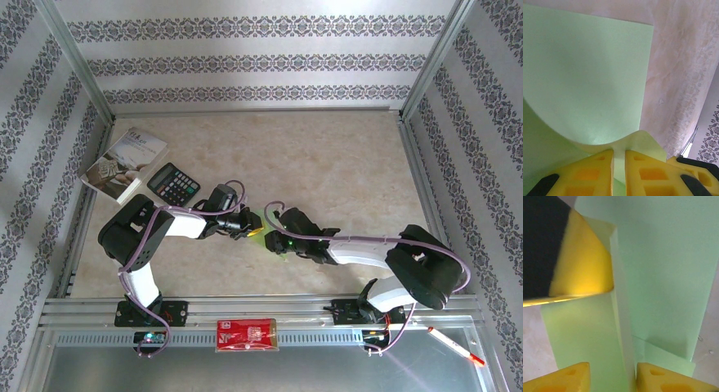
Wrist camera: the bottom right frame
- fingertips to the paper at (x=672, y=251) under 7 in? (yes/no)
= yes
